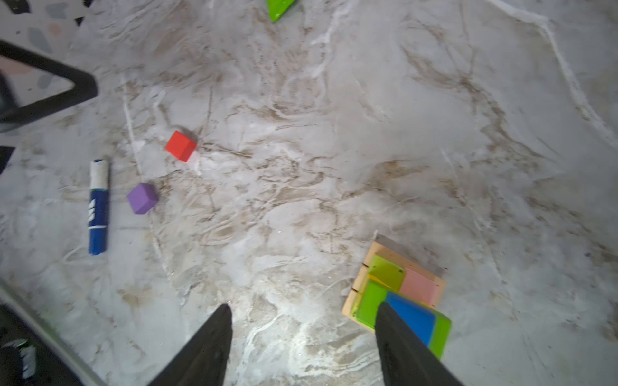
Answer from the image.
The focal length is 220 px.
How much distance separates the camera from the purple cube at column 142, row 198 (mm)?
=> Looks like 295 mm.
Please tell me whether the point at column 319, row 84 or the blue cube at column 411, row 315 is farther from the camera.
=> The point at column 319, row 84, I'd say.
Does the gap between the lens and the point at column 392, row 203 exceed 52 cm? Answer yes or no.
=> no
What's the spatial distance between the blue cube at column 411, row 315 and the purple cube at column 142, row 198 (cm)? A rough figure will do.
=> Straight line: 34 cm.
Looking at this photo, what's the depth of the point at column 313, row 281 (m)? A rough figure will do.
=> 0.25 m, roughly.
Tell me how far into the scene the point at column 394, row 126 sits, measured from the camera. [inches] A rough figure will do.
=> The point at column 394, row 126 sits about 10 in away.
